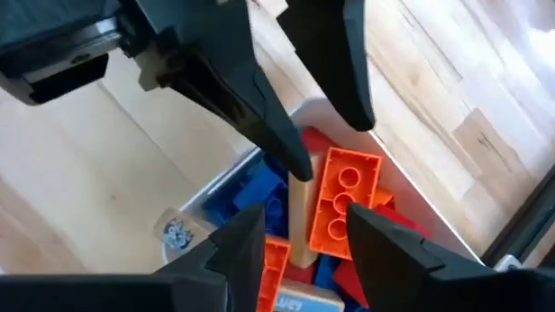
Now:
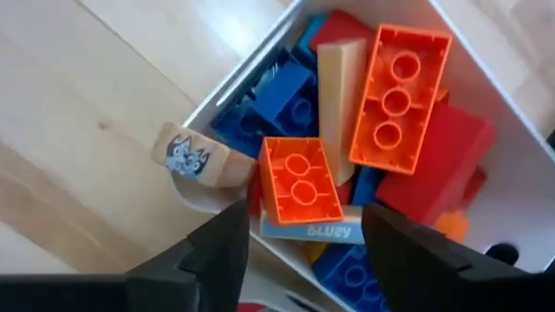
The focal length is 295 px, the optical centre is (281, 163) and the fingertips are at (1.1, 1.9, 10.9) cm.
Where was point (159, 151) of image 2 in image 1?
[159, 228]
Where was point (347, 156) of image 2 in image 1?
[308, 244]
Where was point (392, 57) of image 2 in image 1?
[340, 169]
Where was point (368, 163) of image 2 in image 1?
[324, 251]
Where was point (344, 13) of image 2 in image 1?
[315, 130]
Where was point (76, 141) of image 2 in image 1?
[86, 208]
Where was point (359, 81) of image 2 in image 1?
[317, 186]
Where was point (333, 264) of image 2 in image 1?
out of view
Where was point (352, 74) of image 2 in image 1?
[314, 180]
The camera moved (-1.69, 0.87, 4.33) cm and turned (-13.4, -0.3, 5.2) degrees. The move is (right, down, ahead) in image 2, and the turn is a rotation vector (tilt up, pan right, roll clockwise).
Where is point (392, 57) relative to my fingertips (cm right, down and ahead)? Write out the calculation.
Same point in image 1: (340, 169)
Lens distortion: small
Without the rotation = (340, 169) rotated by (13.4, 0.3, -5.2) degrees = (340, 93)
Parallax in x = 340 - 392 = -52 px
Pixels from centre = 340 - 281 = 59 px
Depth = (focal length × move right - pixels from centre × move ahead) / parallax = (295 × (-1.69) - 59 × 4.33) / (-52) = (-498.55 - 255.47) / (-52) = -754.02 / (-52) = 14.5 cm
Right of the camera = (x - centre x) × depth / focal length = (392 - 281) × 14.5 / 295 = 5.5 cm
Down from the camera = (y - centre y) × depth / focal length = (57 - 163) × 14.5 / 295 = -5.2 cm
From the fingertips = (right, down, depth) - fingertips = (5.5, -5.2, 14.5) - (1.1, 1.9, 10.9) = (4.4, -7.1, 3.6) cm
Between the fingers? no
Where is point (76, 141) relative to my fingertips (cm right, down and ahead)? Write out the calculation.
Same point in image 1: (86, 208)
Lens distortion: small
Without the rotation = (86, 208) rotated by (13.4, 0.3, -5.2) degrees = (93, 156)
Parallax in x = 93 - 76 = 17 px
Pixels from centre = 93 - 281 = -188 px
Depth = (focal length × move right - pixels from centre × move ahead) / parallax = (295 × (-1.69) - (-188) × 4.33) / 17 = (-498.55 - (-814.04)) / 17 = 315.49 / 17 = 18.6 cm
Right of the camera ≈ -13.2 cm
Down from the camera ≈ -1.4 cm
From the fingertips = (right, down, depth) - fingertips = (-13.2, -1.4, 18.6) - (1.1, 1.9, 10.9) = (-14.3, -3.3, 7.7) cm
Between the fingers? no
